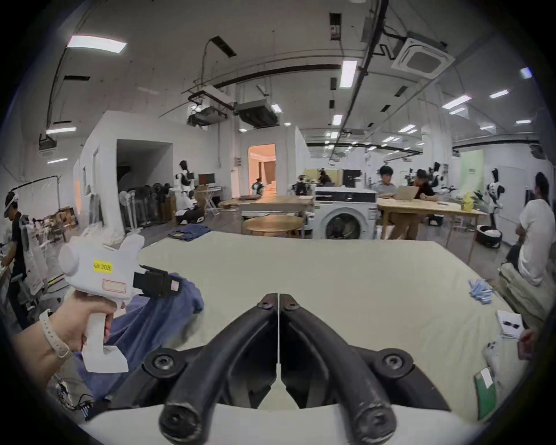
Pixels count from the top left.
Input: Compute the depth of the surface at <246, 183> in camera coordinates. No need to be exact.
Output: 6.52 metres
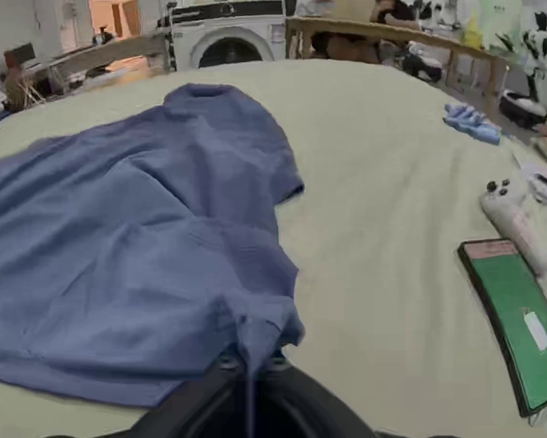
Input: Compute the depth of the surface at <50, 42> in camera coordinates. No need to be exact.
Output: 3.56 metres
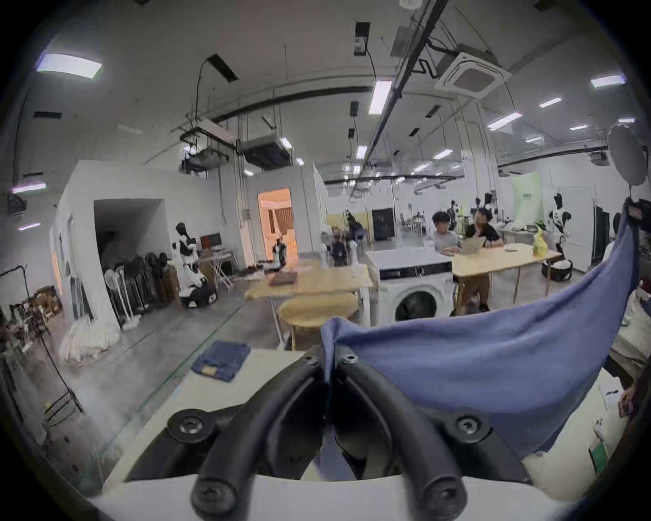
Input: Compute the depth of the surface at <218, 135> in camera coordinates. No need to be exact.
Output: 3.15 metres
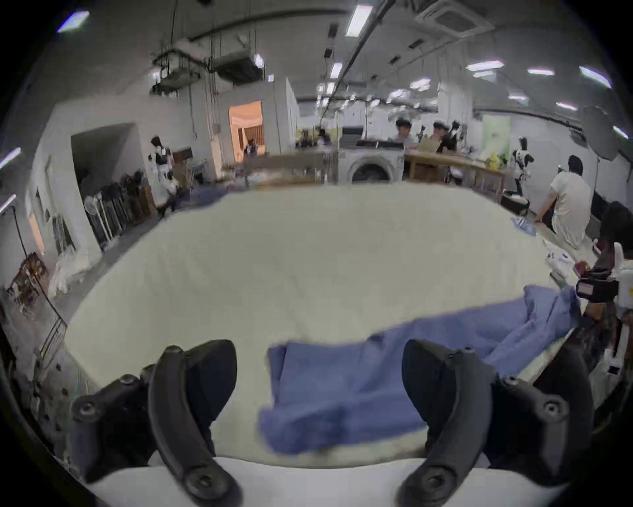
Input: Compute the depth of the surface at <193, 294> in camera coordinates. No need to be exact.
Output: 0.34 metres
